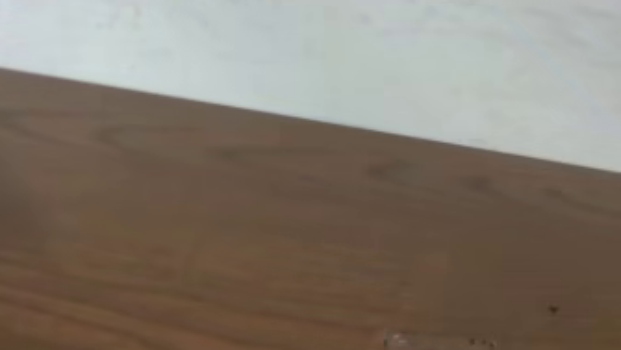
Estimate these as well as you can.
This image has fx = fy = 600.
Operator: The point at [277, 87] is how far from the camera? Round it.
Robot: 60 cm or so.
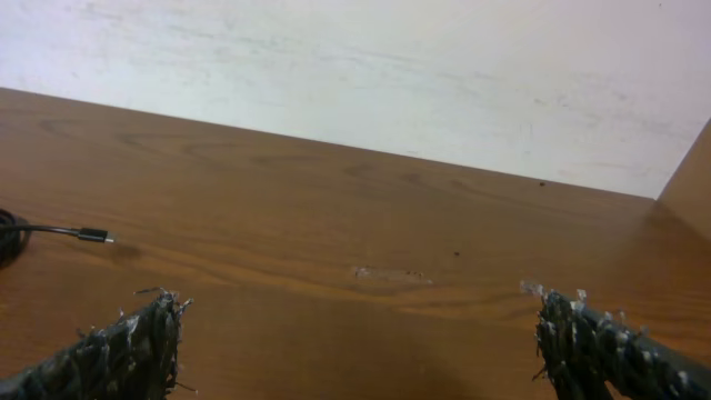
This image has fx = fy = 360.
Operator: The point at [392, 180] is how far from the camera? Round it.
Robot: 53 cm or so.
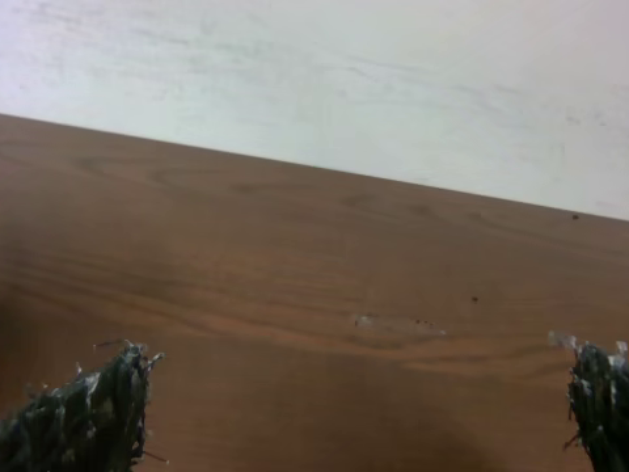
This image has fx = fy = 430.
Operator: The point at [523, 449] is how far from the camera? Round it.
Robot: 27 cm or so.
